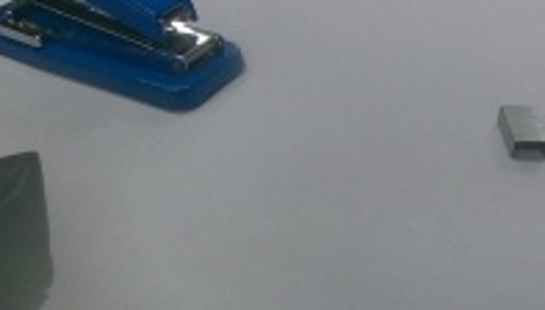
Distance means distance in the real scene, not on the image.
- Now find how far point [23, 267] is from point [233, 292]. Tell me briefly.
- Point [23, 267] lies at a distance from point [233, 292] of about 10.3cm.
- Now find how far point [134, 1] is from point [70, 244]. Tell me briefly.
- Point [134, 1] lies at a distance from point [70, 244] of about 11.0cm.
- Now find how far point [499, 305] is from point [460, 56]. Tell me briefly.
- Point [499, 305] lies at a distance from point [460, 56] of about 14.2cm.
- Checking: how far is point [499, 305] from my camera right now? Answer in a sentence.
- Relative to the camera, point [499, 305] sits at a depth of 17.2cm.
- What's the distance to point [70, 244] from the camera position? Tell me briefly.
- The depth of point [70, 244] is 19.8cm.
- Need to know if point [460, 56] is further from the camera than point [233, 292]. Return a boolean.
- True
